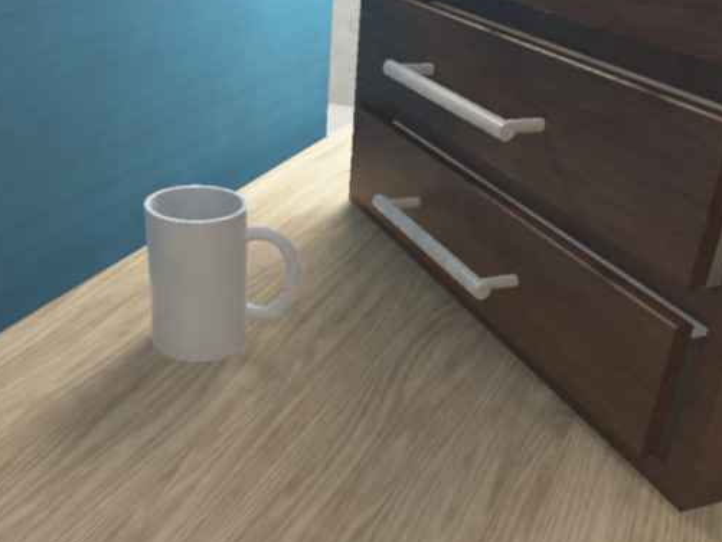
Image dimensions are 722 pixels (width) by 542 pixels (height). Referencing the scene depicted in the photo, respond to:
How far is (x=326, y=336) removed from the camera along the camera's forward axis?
61.7 cm

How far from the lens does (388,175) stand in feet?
2.457

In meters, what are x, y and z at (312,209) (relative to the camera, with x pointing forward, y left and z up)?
(0.840, 0.048, 0.059)

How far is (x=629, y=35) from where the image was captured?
455mm

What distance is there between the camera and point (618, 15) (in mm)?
461

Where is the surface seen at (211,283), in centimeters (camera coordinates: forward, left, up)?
(55.2, 9.7, -0.8)

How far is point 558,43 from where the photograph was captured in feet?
1.740

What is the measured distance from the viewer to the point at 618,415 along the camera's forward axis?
1.611 feet

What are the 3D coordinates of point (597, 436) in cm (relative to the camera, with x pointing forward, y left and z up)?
(52.8, -14.5, -10.2)

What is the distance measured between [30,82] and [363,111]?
0.935 ft

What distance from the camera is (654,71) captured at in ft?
1.500

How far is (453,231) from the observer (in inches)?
25.64

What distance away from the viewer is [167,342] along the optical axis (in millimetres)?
573
